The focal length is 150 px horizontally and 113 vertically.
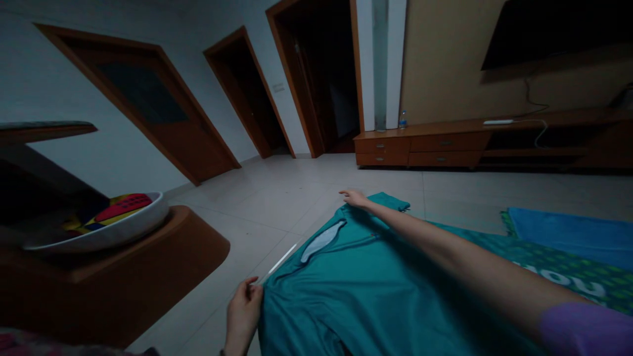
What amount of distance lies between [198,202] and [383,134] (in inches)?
95.36

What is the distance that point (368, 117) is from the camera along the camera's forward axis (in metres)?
1.744

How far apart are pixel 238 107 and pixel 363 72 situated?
2.191 meters

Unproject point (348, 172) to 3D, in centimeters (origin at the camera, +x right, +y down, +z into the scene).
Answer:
(35.2, -16.4, 183.0)

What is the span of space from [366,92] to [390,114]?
1.256 feet

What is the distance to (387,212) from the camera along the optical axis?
1.173 feet

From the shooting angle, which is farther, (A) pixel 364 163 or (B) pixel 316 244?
(A) pixel 364 163

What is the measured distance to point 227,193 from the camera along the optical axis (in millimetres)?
1980

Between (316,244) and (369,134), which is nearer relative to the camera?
(316,244)

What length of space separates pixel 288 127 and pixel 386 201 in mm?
2281

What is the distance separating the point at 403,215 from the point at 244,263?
1.025 meters

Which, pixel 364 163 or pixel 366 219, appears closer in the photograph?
pixel 366 219

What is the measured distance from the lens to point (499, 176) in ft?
4.229

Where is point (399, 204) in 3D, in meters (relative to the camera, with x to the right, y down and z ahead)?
(0.290, 0.101, 0.554)

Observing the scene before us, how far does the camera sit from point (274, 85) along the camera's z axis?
202.9 centimetres

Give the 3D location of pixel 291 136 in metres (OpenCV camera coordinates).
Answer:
(-0.441, -0.992, 2.486)

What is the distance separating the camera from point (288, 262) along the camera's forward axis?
418mm

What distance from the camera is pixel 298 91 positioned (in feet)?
6.557

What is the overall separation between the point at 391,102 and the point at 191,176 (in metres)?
2.863

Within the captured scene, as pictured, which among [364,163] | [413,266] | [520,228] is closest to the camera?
[413,266]

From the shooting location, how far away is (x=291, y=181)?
6.393 ft

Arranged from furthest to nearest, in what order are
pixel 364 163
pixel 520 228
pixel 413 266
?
pixel 364 163 > pixel 520 228 > pixel 413 266

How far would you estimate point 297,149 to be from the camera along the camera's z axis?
2.639m
